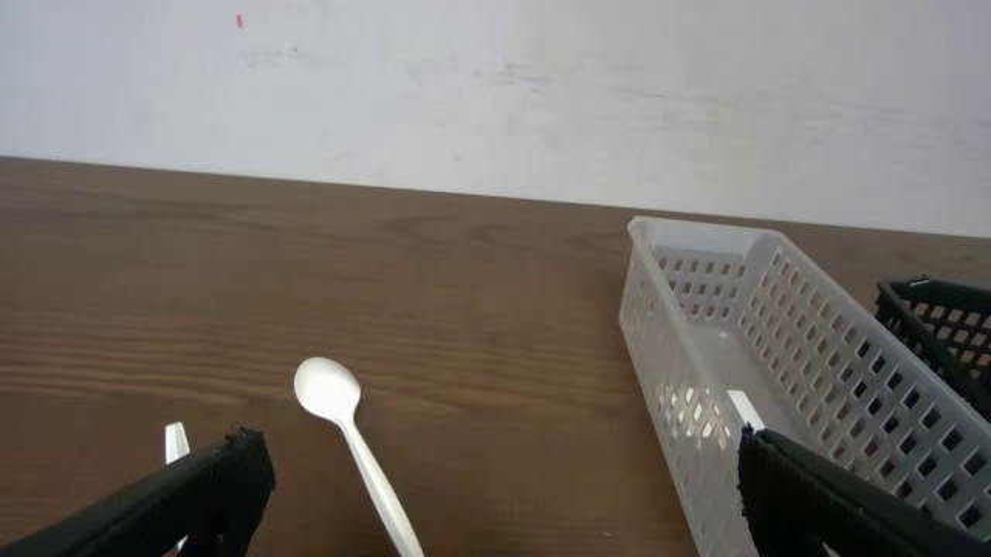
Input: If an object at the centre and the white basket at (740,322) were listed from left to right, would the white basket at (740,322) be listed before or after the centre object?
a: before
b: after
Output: b: after
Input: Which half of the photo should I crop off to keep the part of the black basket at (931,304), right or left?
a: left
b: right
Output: a: left
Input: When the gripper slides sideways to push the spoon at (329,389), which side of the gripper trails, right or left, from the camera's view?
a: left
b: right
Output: b: right
